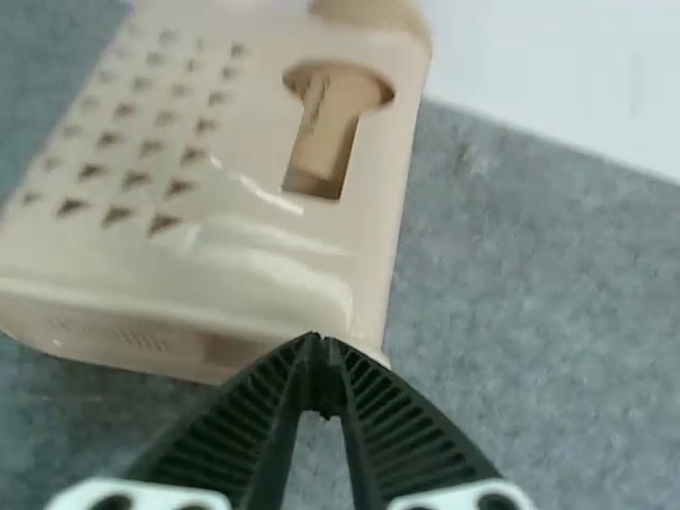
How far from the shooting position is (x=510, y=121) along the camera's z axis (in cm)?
31.2

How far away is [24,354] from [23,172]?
103mm

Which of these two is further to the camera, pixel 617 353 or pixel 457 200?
pixel 457 200

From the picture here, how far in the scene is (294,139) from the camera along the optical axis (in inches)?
7.53

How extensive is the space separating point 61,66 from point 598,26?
0.311 m

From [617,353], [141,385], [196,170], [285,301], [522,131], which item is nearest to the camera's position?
[285,301]

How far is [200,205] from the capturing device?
169 millimetres

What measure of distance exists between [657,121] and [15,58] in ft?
1.275

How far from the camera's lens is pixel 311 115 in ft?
0.672

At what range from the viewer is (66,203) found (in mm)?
165

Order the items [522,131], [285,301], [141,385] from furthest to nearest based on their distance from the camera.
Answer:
[522,131], [141,385], [285,301]

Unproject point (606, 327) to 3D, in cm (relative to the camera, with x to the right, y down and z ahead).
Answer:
(12.7, 3.6, 24.1)

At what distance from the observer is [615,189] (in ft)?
0.961

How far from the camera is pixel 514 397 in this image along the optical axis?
0.714 feet

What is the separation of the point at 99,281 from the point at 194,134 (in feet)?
0.221

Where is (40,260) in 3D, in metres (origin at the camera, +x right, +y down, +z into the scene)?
(-0.099, 0.002, 0.153)

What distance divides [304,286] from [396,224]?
0.050m

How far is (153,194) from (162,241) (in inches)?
0.80

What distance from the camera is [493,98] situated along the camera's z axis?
0.304 m

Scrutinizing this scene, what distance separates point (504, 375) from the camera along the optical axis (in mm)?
223

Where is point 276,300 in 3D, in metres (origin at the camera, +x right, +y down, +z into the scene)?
(-0.024, 0.014, 0.151)

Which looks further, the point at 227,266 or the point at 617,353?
the point at 617,353
